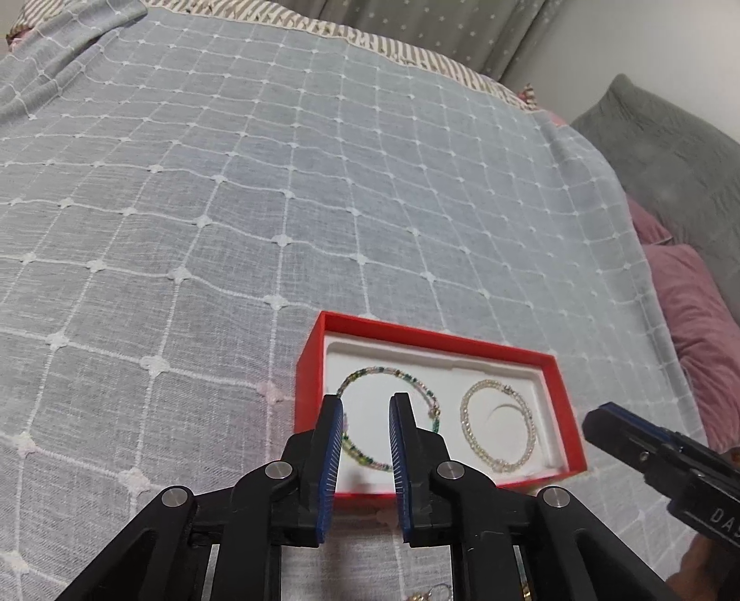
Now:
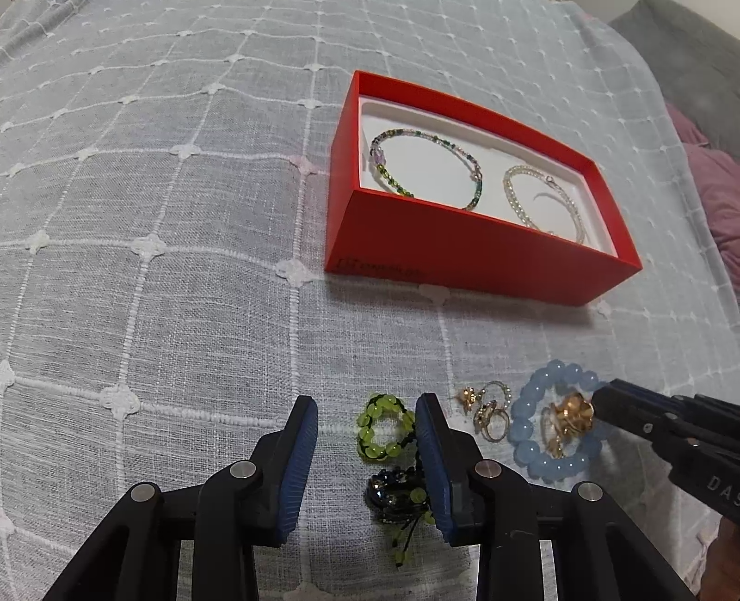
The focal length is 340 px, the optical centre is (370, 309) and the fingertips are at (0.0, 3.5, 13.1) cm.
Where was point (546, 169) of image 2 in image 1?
[505, 375]
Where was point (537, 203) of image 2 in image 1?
[491, 420]
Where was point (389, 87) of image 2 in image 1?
[355, 325]
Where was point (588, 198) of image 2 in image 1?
[543, 394]
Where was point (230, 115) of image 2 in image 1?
[197, 320]
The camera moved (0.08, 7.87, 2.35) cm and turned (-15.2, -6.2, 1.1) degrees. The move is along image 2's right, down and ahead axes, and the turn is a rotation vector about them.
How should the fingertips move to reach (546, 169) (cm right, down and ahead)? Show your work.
In image 1: (505, 375)
Lens distortion: too large to triangulate
Depth ≈ 19.0 cm
Right of the camera ≈ 11.7 cm
Down from the camera ≈ -9.3 cm
Offset = (right, down, depth) - fingertips = (11.7, -9.3, 19.0) - (0.0, 3.5, 13.1) = (11.7, -12.8, 5.9) cm
Between the fingers? no
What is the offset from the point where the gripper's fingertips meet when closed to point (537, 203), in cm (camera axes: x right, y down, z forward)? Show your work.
In image 1: (491, 420)
Lens distortion: too large to triangulate
Depth ≈ 17.5 cm
Right of the camera ≈ 9.8 cm
Down from the camera ≈ -6.3 cm
Offset = (right, down, depth) - fingertips = (9.8, -6.3, 17.5) - (0.0, 3.5, 13.1) = (9.8, -9.8, 4.4) cm
Between the fingers? no
